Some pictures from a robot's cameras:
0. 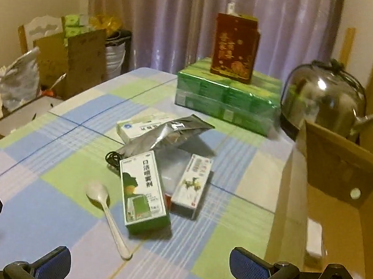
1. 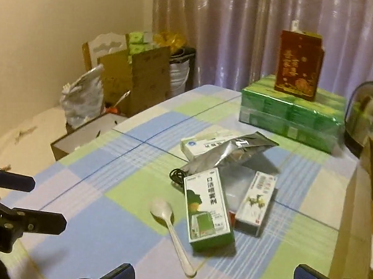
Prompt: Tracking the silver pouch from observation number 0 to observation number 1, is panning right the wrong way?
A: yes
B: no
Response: B

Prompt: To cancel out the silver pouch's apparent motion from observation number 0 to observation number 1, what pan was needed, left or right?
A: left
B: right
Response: B

